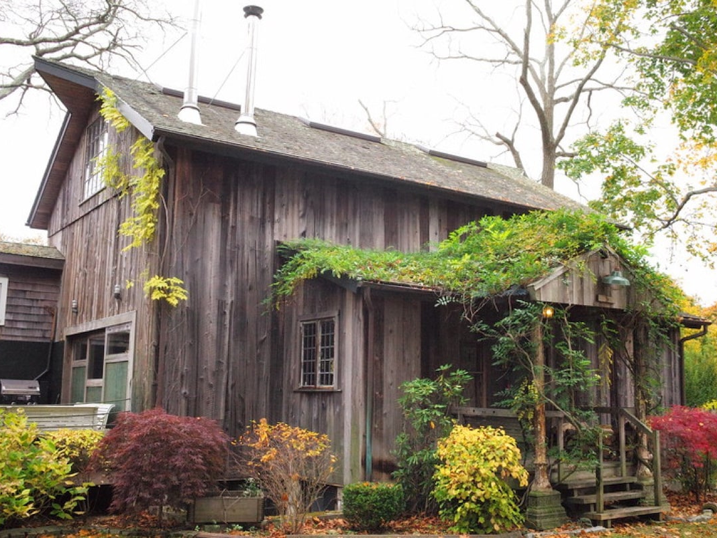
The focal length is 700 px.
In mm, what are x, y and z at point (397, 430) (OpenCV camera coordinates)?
(551, 2283, 9955)

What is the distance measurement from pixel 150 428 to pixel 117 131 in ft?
20.8

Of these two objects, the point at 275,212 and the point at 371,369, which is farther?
the point at 275,212

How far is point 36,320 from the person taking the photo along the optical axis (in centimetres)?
1507

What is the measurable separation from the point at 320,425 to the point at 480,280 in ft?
10.4

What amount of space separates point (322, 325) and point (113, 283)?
4009 millimetres

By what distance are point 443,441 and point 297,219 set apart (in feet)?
15.7

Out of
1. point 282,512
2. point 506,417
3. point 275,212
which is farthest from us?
point 275,212

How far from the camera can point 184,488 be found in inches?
315

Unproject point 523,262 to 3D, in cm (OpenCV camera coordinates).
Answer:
(216, -8, 919)

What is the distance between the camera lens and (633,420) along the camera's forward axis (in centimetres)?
987

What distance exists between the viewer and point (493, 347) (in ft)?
30.5

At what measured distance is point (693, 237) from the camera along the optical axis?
63.6ft

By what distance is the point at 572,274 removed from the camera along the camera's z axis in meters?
9.28

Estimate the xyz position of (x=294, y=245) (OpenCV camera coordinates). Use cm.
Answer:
(-103, -39, 1145)

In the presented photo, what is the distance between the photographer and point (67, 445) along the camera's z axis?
8.93m

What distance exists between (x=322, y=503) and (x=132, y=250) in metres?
5.07

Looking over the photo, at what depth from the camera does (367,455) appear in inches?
380

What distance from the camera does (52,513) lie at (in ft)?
26.9

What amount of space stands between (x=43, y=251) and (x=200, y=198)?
20.0ft

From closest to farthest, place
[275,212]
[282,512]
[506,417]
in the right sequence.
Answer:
1. [282,512]
2. [506,417]
3. [275,212]

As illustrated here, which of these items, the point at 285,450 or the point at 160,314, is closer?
the point at 285,450
